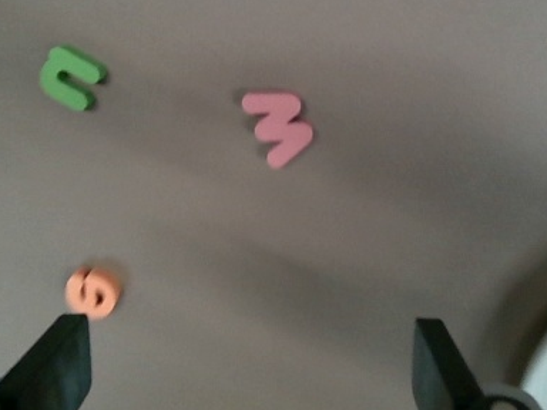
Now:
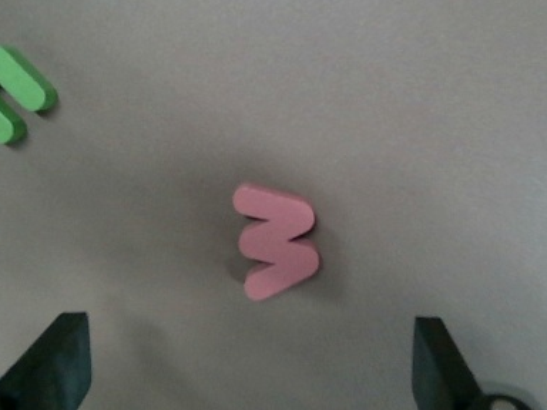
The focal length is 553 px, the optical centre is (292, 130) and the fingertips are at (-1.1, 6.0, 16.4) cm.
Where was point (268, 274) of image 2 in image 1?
[280, 149]
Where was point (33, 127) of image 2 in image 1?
[98, 93]
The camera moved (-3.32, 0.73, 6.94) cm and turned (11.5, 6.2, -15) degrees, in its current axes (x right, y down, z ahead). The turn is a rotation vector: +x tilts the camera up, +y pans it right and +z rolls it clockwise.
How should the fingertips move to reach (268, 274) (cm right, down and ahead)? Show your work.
In image 1: (280, 149)
Lens distortion: small
Without the rotation = (280, 149) rotated by (-11.5, -6.2, 15) degrees = (200, 250)
Shift in x = 200 - 268 = -68 px
Pixels from centre = 200 - 292 = -92 px
Depth = (focal length × move right - pixels from centre × move ahead) / shift = (553 × (-3.32) - (-92) × 6.94) / (-68) = (-1835.96 - (-638.48)) / (-68) = -1197.48 / (-68) = 17.6 cm
Right of the camera = (x - centre x) × depth / focal length = (268 - 292) × 17.6 / 553 = -0.8 cm
Down from the camera = (y - centre y) × depth / focal length = (274 - 130) × 17.6 / 553 = 4.6 cm
Offset = (right, down, depth) - fingertips = (-0.8, 4.6, 17.6) - (-1.1, 6.0, 16.4) = (0.3, -1.4, 1.2) cm
Between the fingers? maybe
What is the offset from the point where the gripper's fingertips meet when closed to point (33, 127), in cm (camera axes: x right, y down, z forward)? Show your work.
In image 1: (98, 93)
Lens distortion: small
Without the rotation = (98, 93) rotated by (-11.5, -6.2, 15) degrees = (31, 145)
Shift in y = 145 - 127 = 18 px
Pixels from centre = 145 - 130 = 15 px
Depth = (focal length × move down - pixels from centre × move ahead) / shift = (553 × 0.73 - 15 × 6.94) / 18 = (403.69 - 104.1) / 18 = 299.59 / 18 = 16.6 cm
Right of the camera = (x - centre x) × depth / focal length = (33 - 292) × 16.6 / 553 = -7.8 cm
Down from the camera = (y - centre y) × depth / focal length = (127 - 130) × 16.6 / 553 = -0.1 cm
Offset = (right, down, depth) - fingertips = (-7.8, -0.1, 16.6) - (-1.1, 6.0, 16.4) = (-6.7, -6.1, 0.2) cm
Between the fingers? no
